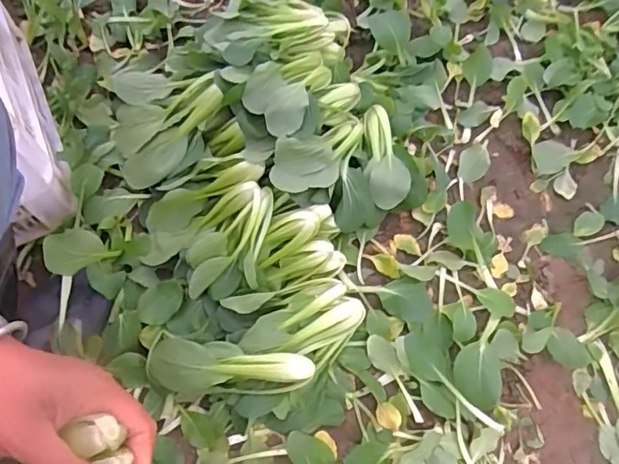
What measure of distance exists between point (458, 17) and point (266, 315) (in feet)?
2.07

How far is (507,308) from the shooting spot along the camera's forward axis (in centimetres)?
72.4

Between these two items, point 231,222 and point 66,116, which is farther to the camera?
point 66,116

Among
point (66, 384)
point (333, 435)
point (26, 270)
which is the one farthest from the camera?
point (26, 270)

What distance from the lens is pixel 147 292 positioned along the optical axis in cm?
71.0

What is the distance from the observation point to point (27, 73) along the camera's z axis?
778 mm

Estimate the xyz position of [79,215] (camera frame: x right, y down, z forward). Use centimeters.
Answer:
(-32.2, -2.3, 74.8)

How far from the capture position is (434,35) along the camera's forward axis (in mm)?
863

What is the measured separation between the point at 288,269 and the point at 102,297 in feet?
0.79

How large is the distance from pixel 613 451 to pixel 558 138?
1.502 feet

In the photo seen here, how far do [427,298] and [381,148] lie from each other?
8.61 inches

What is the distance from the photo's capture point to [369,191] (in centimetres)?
73.2

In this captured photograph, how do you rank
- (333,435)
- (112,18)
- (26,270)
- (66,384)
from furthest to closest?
(112,18), (26,270), (333,435), (66,384)

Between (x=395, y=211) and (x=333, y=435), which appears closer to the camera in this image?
(x=333, y=435)

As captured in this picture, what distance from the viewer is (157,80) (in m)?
0.82

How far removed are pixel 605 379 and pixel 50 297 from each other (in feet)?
2.45

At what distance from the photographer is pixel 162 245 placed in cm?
72.7

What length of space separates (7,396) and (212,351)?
13.48 inches

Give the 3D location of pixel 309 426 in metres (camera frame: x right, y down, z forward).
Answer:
(0.000, 0.246, 0.677)

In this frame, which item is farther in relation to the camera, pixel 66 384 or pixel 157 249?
pixel 157 249

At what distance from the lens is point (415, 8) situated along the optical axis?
0.94m

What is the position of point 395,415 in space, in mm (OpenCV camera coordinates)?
(106, 226, 658)

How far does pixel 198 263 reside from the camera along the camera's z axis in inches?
27.70
